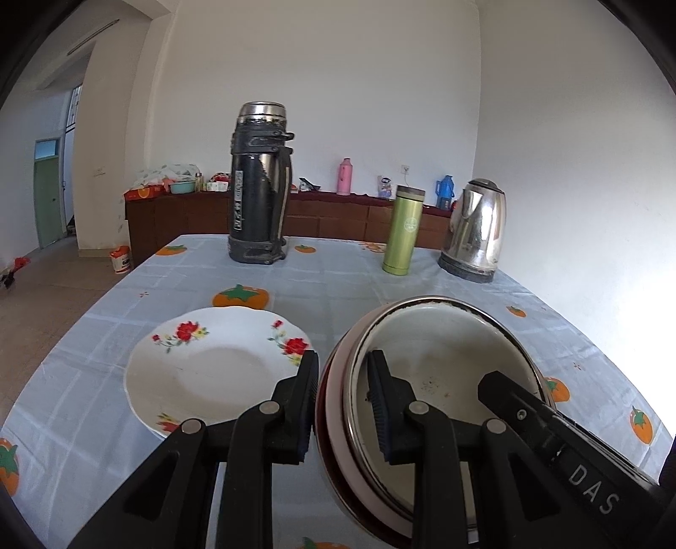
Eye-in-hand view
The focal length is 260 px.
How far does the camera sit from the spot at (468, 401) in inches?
Around 5.0 inches.
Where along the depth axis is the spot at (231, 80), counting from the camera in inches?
Its depth is about 70.1 inches.
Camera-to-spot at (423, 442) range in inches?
Close to 2.4 inches.
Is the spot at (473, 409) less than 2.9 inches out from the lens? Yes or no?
No.
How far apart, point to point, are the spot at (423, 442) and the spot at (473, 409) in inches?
Best guess: 3.4 inches.
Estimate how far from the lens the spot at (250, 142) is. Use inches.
The depth is 15.9 inches.
